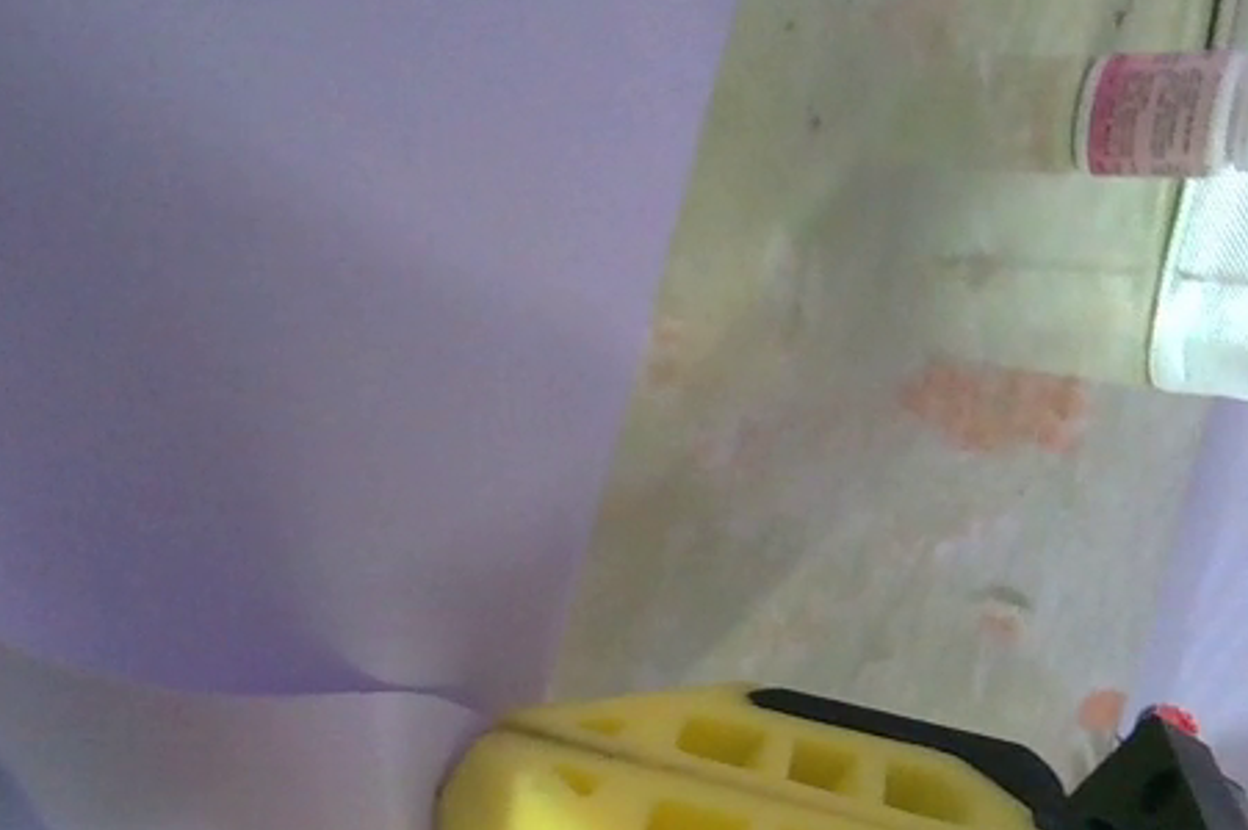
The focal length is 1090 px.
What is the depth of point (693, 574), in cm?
16.9
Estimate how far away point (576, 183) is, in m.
0.125
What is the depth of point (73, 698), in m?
0.090
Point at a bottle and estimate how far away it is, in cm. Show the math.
Position in the image: (1160, 114)
Opposite edges: (1205, 53), (1205, 172)
Apparent size = 172 - 53 = 119 px
True size ≈ 2.7 cm
Distance = focal length * true size / apparent size = 1090 * 2.7 / 119 = 24.7 cm
